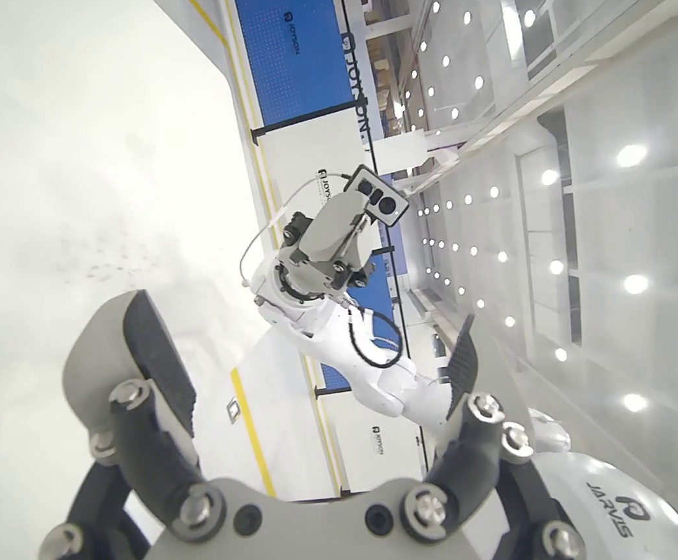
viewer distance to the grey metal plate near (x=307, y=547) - 0.05 m
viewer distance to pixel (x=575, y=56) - 3.48 m
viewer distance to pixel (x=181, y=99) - 0.49 m
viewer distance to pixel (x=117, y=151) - 0.33 m
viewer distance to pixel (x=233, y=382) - 1.93 m
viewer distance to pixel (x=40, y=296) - 0.22 m
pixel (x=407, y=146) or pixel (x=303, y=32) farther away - pixel (x=407, y=146)
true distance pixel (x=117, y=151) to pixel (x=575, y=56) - 4.82 m
